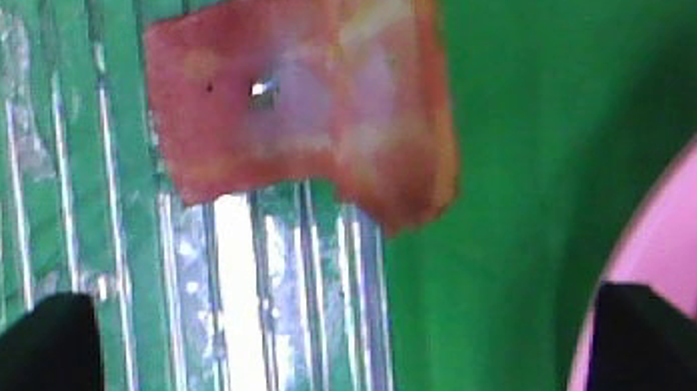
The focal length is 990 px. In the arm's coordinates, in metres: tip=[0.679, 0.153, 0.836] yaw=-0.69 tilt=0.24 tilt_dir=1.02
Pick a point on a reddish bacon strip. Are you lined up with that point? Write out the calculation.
Reddish bacon strip: pixel (307, 73)
Going straight down, the gripper lands at: (346, 182)
Gap right in the picture ≈ -0.010 m
Gap up in the picture ≈ 0.024 m
Picture right, in the arm's axes = (cos(yaw), sin(yaw)) = (cos(-0.69), sin(-0.69)) = (0.771, -0.637)
Picture up, in the arm's axes = (-sin(yaw), cos(yaw)) = (0.637, 0.771)
Move = gap right · picture right + gap up · picture up = -0.010 · (0.771, -0.637) + 0.024 · (0.637, 0.771) = (0.008, 0.025) m
Goal = tip + move = (0.679, 0.153) + (0.008, 0.025) = (0.687, 0.178) m
Length of the move = √(0.008² + 0.025²) = 0.026 m
Lined up (within 0.02 m)? 0.026 ≥ 0.02, so no
